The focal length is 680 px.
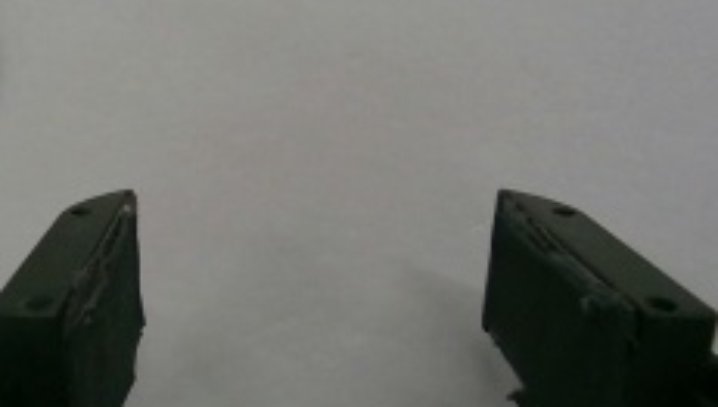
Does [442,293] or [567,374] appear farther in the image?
[442,293]

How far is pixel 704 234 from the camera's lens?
133 millimetres

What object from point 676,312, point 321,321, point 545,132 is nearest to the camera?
point 676,312

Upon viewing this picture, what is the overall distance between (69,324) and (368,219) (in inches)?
2.84

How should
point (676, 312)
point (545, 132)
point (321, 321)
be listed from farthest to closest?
point (545, 132), point (321, 321), point (676, 312)

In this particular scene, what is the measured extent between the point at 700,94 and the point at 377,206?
2.81 inches

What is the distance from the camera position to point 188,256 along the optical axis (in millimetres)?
123

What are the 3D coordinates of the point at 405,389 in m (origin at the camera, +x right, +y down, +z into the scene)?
(0.007, 0.031, 0.115)

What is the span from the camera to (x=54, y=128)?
135 millimetres

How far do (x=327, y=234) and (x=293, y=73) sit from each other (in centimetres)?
3.9

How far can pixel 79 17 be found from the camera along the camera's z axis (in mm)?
150

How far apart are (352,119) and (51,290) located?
0.274ft

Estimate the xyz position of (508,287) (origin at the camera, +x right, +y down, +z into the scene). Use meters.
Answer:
(0.019, 0.011, 0.094)

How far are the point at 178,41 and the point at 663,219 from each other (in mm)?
104

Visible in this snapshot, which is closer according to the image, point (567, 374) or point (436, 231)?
point (567, 374)

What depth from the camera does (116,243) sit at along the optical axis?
0.082 metres

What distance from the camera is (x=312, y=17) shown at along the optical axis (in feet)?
0.502

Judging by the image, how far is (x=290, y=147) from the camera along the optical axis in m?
0.136

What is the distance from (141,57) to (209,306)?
6.1cm

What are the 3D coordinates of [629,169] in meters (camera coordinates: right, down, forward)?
(0.051, -0.007, 0.139)

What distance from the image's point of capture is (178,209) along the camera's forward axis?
128 millimetres

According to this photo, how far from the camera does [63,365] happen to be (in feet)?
0.208

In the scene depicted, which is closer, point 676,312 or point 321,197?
point 676,312
